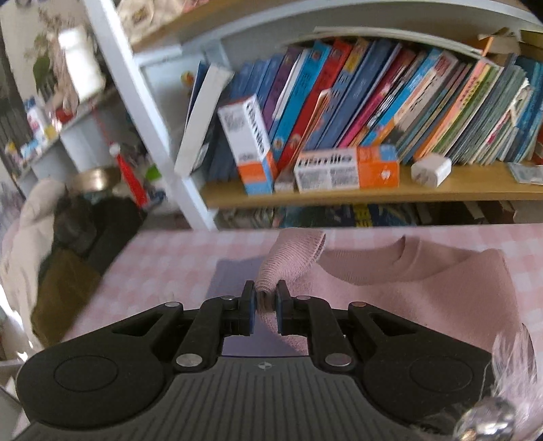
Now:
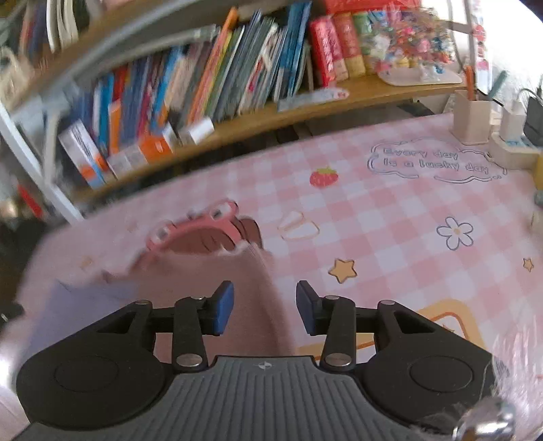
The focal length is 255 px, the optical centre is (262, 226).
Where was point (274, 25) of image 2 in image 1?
[526, 78]
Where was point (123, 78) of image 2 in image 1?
[344, 58]
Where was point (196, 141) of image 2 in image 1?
[437, 184]
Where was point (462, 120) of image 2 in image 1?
out of view
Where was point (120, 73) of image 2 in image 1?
[344, 50]
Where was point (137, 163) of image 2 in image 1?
[343, 182]
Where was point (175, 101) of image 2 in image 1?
[405, 118]
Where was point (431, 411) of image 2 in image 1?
on the gripper
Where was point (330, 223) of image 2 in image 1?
out of view
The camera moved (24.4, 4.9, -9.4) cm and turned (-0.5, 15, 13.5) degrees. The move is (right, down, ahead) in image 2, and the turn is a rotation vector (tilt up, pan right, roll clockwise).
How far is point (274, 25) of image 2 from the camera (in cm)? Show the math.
Match in image 1: (526, 78)
Lens distortion: too large to triangulate
Depth by eye ≈ 32.6 cm
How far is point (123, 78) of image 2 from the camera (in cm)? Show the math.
Match in image 1: (344, 58)
Lens distortion: too large to triangulate
Depth by eye ≈ 36.6 cm
